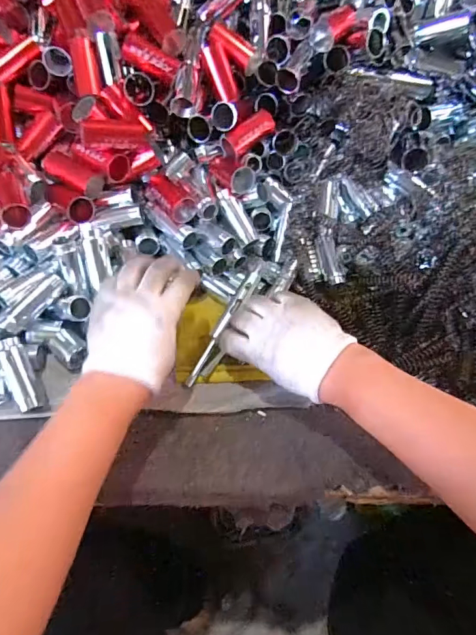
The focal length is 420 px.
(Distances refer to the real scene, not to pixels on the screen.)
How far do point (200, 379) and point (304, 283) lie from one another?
161mm

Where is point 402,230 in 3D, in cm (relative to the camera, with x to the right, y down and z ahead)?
(19.6, -10.4, 50.2)

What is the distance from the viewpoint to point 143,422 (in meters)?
0.409

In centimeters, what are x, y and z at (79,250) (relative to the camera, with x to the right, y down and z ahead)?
(-16.2, -6.8, 43.1)

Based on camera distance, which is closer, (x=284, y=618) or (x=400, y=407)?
(x=400, y=407)

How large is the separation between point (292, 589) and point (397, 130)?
2.718 ft

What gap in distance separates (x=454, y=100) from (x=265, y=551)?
0.851m

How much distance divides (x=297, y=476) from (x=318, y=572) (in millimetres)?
579

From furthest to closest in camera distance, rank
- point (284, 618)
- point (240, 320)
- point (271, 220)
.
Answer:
point (284, 618) → point (271, 220) → point (240, 320)

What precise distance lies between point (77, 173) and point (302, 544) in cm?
78.6

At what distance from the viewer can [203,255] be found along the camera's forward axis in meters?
0.488

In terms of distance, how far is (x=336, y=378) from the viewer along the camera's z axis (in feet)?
1.190

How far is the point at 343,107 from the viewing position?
0.512 m

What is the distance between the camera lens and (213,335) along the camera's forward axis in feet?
1.451

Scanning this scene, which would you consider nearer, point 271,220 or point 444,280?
point 444,280

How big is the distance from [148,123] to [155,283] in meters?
0.220

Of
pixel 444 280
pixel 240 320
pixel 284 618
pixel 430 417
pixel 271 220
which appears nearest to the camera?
pixel 430 417

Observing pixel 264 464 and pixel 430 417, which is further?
pixel 264 464

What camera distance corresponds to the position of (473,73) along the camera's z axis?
55.8 cm

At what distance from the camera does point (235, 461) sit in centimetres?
38.6

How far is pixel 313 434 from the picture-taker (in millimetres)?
409

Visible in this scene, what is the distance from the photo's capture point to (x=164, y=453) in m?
0.391

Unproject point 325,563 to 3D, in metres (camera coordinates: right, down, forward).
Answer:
(0.172, 0.485, 0.831)
